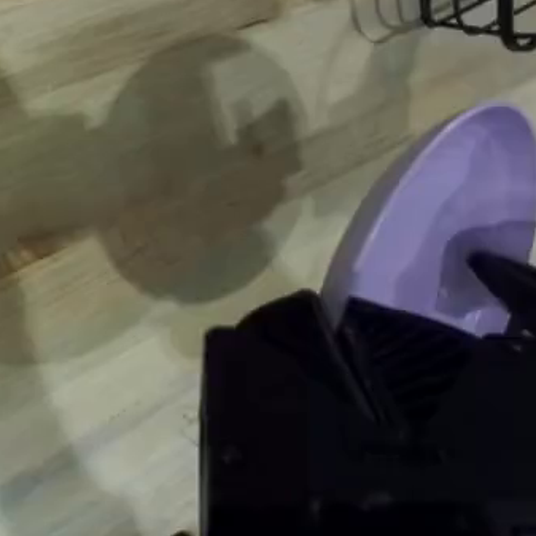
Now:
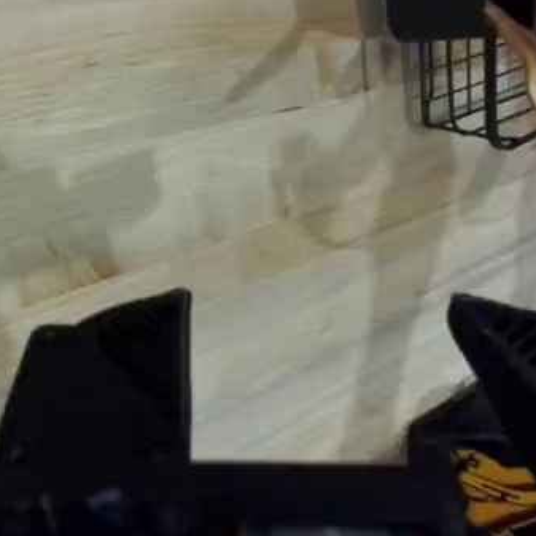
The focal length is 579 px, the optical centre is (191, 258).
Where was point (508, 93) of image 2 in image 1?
out of view
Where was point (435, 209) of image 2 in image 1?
[439, 123]
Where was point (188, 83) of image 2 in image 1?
[117, 5]
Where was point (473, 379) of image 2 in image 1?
hidden
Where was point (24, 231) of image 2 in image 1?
out of view
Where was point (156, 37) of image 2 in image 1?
out of view
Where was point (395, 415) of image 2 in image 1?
hidden
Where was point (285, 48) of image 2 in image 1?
out of view
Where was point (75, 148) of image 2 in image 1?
out of view
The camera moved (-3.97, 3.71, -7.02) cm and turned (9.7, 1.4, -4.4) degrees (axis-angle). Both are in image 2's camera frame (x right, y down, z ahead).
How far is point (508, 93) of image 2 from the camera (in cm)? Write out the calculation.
Same point in image 1: out of view, so can't triangulate
Estimated depth ~ 63.7 cm
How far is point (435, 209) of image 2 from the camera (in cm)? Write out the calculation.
Same point in image 1: (439, 123)
Lens distortion: small
With the camera's turn undone = (439, 123) rotated by (-9.7, -1.4, 4.4) degrees = (423, 242)
Disparity in y = 242 - 209 = 33 px
Pixels from centre = 242 - 258 = -16 px
Depth = (focal length * move down - pixels from centre * move ahead) / disparity = (579 * 3.71 - (-16) * (-7.02)) / 33 = (2148.09 - 112.32) / 33 = 2035.77 / 33 = 61.7 cm
